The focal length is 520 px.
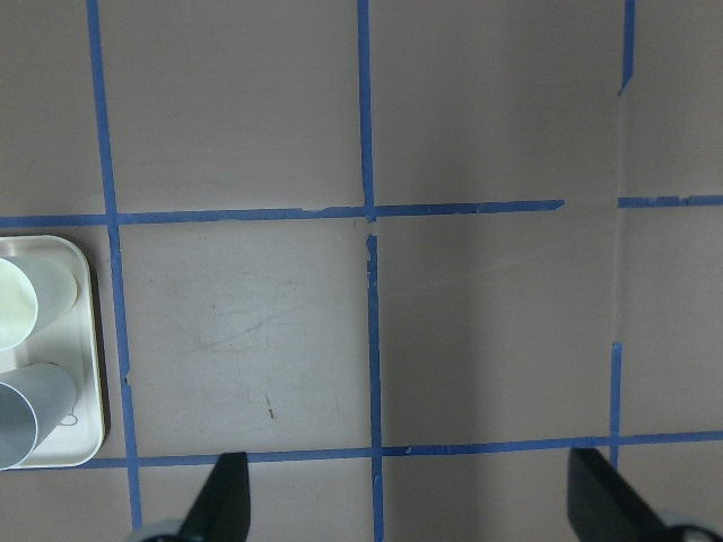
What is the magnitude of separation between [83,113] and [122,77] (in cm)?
4.9

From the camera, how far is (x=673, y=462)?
53.7 centimetres

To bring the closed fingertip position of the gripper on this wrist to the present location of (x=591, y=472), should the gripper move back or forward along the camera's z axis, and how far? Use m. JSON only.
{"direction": "back", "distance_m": 0.031}

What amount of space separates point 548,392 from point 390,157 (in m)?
0.279

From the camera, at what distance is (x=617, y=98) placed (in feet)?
1.602

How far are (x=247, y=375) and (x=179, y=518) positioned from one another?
0.544 ft

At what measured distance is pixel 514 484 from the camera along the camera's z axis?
0.534 m

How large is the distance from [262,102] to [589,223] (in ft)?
1.074

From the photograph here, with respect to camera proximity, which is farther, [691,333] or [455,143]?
[691,333]

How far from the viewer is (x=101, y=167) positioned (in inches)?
18.94

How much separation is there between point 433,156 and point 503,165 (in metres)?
0.067

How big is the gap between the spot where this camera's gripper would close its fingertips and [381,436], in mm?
378

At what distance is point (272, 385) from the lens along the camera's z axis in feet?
1.682

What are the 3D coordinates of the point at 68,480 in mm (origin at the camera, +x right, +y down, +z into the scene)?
(-294, 206, 517)

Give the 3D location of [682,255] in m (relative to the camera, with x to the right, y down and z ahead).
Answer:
(0.310, -0.017, 0.510)

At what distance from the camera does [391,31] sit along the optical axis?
474 mm

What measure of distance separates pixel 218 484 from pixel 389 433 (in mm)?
415

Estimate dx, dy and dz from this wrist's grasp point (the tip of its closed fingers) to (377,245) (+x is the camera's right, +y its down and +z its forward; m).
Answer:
(0.000, -0.084, 0.338)

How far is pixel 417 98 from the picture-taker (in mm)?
482

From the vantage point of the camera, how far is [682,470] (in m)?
0.538

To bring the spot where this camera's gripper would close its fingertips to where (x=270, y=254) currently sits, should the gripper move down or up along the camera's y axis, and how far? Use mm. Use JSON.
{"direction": "up", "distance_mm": 75}

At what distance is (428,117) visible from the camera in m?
0.485

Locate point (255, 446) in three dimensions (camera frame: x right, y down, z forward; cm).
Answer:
(-10.8, 17.2, 52.0)

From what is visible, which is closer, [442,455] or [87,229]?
[87,229]
